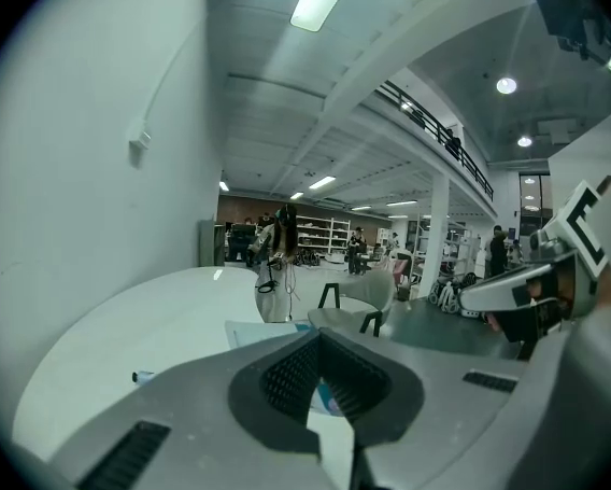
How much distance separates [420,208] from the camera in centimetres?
453.2

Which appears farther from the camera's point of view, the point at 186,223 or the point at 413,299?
the point at 413,299

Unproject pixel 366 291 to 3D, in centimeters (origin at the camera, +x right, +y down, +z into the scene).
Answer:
(46.5, 35.7, 116.7)

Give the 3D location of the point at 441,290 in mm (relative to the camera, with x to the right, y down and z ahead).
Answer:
(2333, 776, 2200)

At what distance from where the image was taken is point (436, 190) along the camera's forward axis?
8.230ft

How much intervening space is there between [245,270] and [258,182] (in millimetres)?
4247

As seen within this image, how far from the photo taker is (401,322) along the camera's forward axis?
5.892ft

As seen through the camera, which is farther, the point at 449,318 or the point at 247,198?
the point at 247,198

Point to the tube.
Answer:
[142,378]

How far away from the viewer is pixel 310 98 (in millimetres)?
1506

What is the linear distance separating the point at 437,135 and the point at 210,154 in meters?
4.048

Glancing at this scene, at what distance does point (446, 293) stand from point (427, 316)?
566mm

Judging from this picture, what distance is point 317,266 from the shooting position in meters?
5.207

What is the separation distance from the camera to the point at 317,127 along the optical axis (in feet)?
6.491

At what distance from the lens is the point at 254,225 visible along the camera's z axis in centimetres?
420.3

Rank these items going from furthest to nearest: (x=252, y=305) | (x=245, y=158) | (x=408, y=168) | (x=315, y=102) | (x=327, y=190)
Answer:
(x=327, y=190) → (x=245, y=158) → (x=408, y=168) → (x=315, y=102) → (x=252, y=305)

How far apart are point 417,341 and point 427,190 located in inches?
176.89

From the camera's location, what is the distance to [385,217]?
17.541 feet
